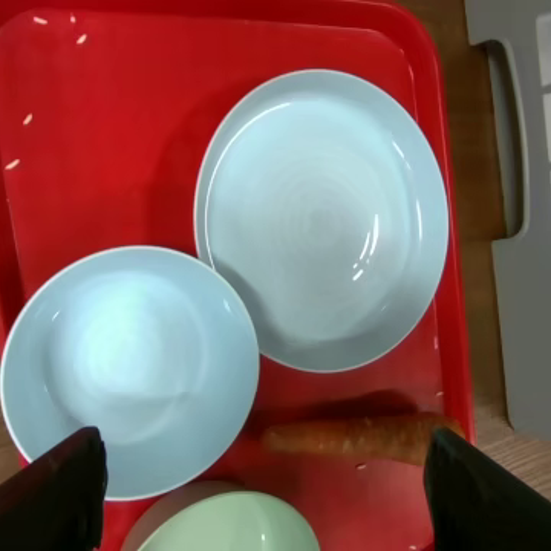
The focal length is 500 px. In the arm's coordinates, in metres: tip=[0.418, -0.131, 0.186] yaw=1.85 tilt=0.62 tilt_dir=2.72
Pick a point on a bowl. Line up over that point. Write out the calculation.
Bowl: pixel (132, 360)
Where the gripper would land: (119, 337)
Gap right in the picture ≈ 0.007 m
Gap up in the picture ≈ -0.012 m
Picture right, in the arm's axes = (cos(yaw), sin(yaw)) = (cos(1.85), sin(1.85)) = (-0.276, 0.961)
Picture up, in the arm's axes = (-sin(yaw), cos(yaw)) = (-0.961, -0.276)
Move = gap right · picture right + gap up · picture up = 0.007 · (-0.276, 0.961) + (-0.012) · (-0.961, -0.276) = (0.010, 0.010) m
New position = tip + move = (0.418, -0.131) + (0.010, 0.010) = (0.428, -0.121) m
Length of the move = √(0.010² + 0.010²) = 0.014 m
Lined up to begin with (within 0.02 m)? 0.014 < 0.02, so yes
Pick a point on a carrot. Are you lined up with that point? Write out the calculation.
Carrot: pixel (394, 438)
Where the gripper would land: (119, 337)
Gap right in the picture ≈ 0.169 m
Gap up in the picture ≈ -0.070 m
Picture right, in the arm's axes = (cos(yaw), sin(yaw)) = (cos(1.85), sin(1.85)) = (-0.276, 0.961)
Picture up, in the arm's axes = (-sin(yaw), cos(yaw)) = (-0.961, -0.276)
Move = gap right · picture right + gap up · picture up = 0.169 · (-0.276, 0.961) + (-0.070) · (-0.961, -0.276) = (0.021, 0.182) m
New position = tip + move = (0.418, -0.131) + (0.021, 0.182) = (0.439, 0.051) m
Length of the move = √(0.021² + 0.182²) = 0.183 m
Lined up (within 0.02 m)? 0.183 ≥ 0.02, so no
